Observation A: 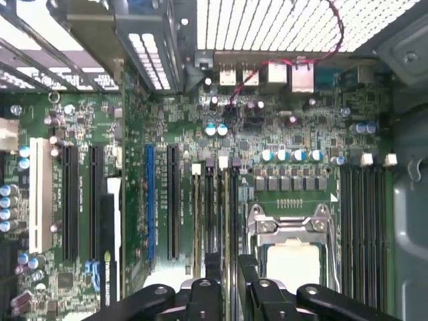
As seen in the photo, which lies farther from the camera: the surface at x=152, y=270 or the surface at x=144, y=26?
surface at x=152, y=270
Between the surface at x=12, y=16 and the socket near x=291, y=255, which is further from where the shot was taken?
socket near x=291, y=255
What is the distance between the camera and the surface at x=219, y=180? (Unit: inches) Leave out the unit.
8.5
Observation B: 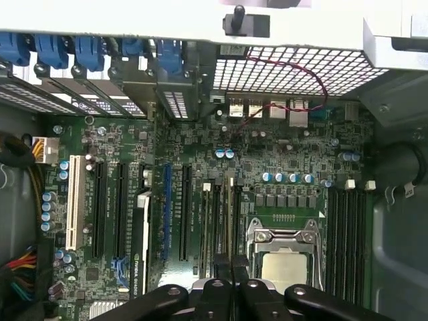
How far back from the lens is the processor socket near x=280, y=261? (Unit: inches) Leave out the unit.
9.9
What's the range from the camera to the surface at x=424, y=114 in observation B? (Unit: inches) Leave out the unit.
6.9
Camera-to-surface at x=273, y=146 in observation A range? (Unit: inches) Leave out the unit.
8.7
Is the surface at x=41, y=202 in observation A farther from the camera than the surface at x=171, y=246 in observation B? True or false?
false
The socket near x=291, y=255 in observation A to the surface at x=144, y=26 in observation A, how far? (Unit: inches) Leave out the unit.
7.4
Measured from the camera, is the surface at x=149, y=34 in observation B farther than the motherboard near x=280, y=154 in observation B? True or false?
false
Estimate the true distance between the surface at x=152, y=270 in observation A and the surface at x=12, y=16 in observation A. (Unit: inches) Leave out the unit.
7.2
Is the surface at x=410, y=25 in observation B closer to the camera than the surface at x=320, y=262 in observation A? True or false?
true
